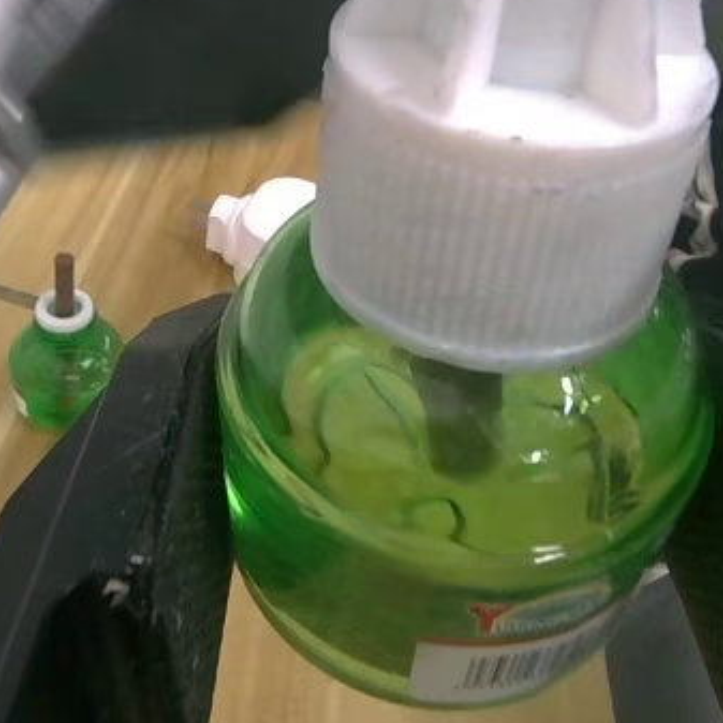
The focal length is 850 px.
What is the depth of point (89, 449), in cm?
6.5
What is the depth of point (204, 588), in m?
0.068
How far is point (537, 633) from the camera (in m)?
0.068
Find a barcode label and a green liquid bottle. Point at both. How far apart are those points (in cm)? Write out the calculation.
Barcode label: pixel (453, 672), depth ≈ 7.0 cm
Green liquid bottle: pixel (447, 601), depth ≈ 6.5 cm
Difference across the image ≈ 0.8 cm
Depth difference = 7.0 − 6.5 = 0.5 cm
Distance = √(difference across the image² + depth difference²) = √(0.8² + 0.5²) = 0.9 cm
